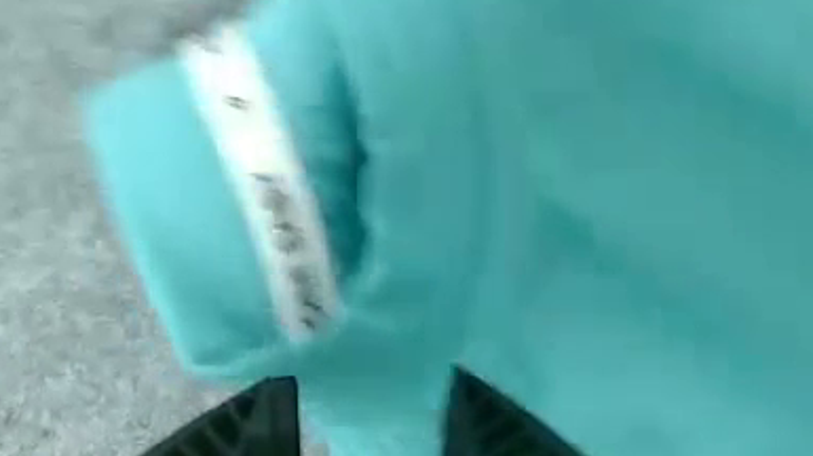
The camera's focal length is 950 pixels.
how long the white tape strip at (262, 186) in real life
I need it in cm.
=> 5.1 centimeters
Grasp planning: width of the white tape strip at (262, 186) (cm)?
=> 1.1 centimeters
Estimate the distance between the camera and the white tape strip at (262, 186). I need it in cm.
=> 14.7 centimeters
